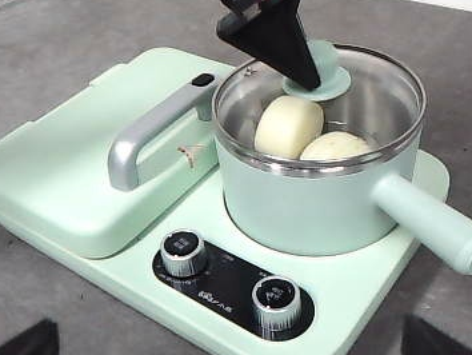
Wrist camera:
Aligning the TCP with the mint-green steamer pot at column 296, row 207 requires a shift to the right.
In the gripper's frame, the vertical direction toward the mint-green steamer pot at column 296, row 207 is down.
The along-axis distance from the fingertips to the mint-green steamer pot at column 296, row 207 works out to 28.6cm.
